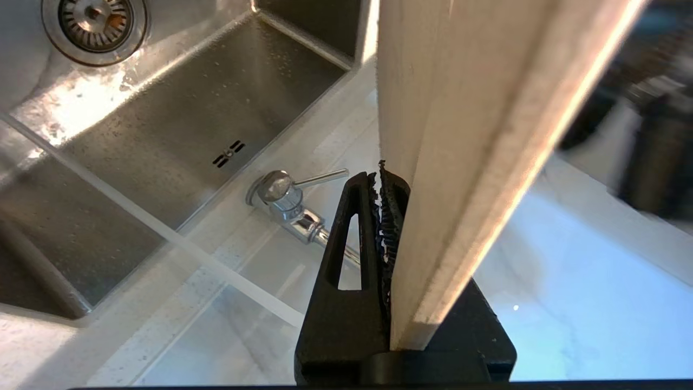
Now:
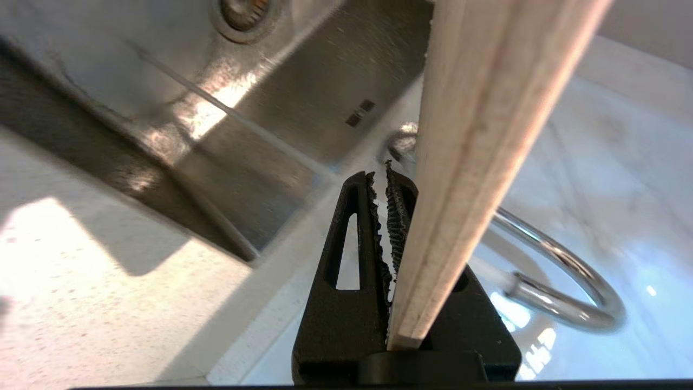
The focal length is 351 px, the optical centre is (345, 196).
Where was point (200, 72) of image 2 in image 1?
[31, 93]
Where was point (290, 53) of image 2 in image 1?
[157, 81]
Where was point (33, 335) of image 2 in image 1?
out of view
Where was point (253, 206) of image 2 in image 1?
[91, 252]
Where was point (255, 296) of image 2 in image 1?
[86, 357]
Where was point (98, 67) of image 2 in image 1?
out of view
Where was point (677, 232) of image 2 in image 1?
[505, 276]
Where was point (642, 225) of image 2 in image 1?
[482, 269]
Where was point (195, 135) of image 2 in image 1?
[21, 162]
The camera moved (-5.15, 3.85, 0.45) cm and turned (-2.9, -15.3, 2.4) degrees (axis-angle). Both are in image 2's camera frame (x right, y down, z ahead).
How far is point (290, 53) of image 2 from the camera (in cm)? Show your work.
Same point in image 1: (157, 81)
Lens distortion: small
Without the rotation = (157, 81) rotated by (2.9, 15.3, -2.4) degrees = (258, 79)
Shift in x = 258 − 290 = -32 px
Pixels from centre = 258 − 345 = -87 px
Depth = (focal length × move right − pixels from centre × move ahead) / shift = (351 × (-5.15) − (-87) × 0.45) / (-32) = (-1807.65 − (-39.15)) / (-32) = -1768.5 / (-32) = 55.3 cm
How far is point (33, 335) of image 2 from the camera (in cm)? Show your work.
Same point in image 1: out of view, so can't triangulate
Depth ≈ 23.3 cm
